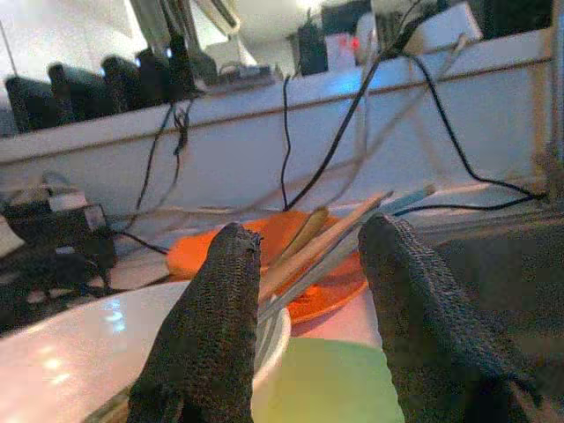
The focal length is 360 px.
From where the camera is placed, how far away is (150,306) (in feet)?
0.75

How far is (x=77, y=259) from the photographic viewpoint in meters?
0.48

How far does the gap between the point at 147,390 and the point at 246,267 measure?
0.103 ft

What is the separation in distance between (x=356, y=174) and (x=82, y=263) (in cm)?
39.9

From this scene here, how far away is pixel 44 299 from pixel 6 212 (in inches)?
6.04

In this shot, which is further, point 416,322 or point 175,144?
point 175,144

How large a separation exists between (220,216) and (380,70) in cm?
30.7

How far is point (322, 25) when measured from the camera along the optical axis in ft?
1.76

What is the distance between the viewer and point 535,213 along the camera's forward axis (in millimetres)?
455

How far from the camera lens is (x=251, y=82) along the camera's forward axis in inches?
18.85

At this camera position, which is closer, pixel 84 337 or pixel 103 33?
pixel 84 337

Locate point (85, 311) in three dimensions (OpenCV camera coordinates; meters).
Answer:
(-0.122, 0.059, 0.217)

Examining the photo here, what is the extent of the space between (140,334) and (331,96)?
39.1cm

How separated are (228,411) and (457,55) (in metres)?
0.52

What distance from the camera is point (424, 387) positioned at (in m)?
0.06

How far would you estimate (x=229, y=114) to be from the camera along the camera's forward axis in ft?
1.68

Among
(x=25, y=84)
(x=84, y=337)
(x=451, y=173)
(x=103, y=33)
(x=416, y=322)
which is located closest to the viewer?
(x=416, y=322)

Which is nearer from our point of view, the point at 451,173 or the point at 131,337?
the point at 131,337

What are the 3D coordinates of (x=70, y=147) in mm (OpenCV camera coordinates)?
(-336, -105, 555)

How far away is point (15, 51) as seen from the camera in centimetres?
67.6

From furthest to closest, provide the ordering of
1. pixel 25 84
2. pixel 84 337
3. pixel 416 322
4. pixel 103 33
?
pixel 103 33
pixel 25 84
pixel 84 337
pixel 416 322

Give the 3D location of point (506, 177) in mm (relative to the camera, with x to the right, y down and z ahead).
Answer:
(313, -52, 498)

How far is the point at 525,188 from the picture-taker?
1.614ft
